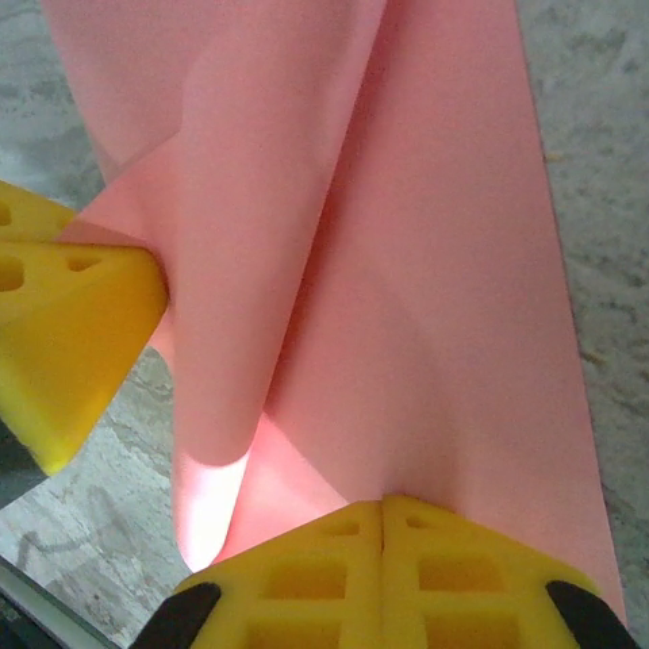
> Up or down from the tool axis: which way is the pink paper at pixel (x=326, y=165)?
up
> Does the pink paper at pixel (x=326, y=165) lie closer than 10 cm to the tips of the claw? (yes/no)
yes
